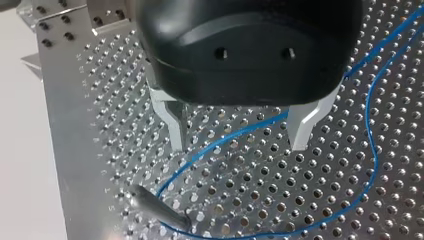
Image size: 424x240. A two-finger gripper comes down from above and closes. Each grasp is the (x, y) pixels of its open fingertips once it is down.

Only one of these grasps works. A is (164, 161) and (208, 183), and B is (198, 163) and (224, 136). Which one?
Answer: A

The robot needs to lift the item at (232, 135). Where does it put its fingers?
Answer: [[188, 152], [204, 171]]

